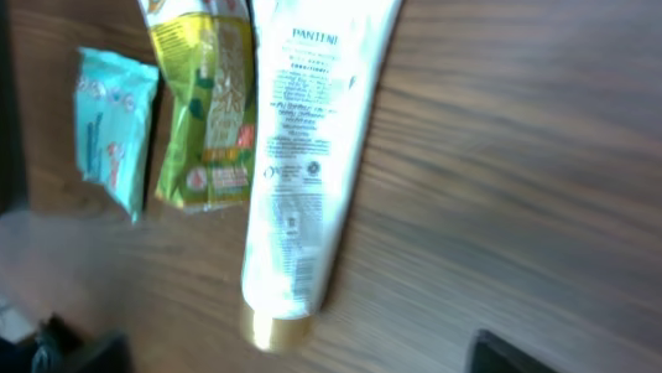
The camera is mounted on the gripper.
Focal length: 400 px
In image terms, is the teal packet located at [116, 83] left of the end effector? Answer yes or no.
Yes.
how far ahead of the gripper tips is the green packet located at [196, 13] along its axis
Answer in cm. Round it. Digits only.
15
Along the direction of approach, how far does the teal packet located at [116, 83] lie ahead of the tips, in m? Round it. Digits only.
0.24
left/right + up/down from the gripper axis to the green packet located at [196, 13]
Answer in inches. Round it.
left: 2, up: 3
